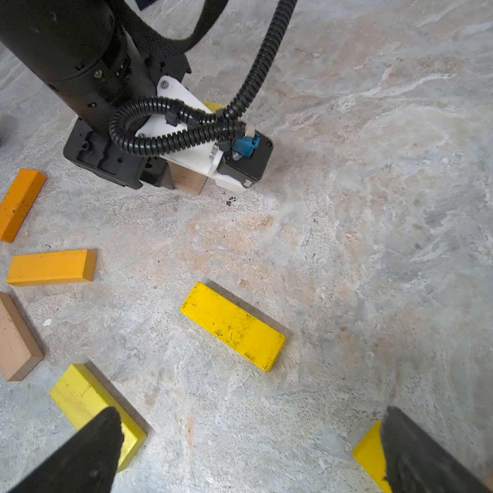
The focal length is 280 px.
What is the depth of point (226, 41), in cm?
38.3
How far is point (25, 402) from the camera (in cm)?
26.1
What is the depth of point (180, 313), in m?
0.262
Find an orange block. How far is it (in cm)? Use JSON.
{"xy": [10, 214], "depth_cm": 32.7}
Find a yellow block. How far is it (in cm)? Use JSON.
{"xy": [246, 334], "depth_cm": 22.9}
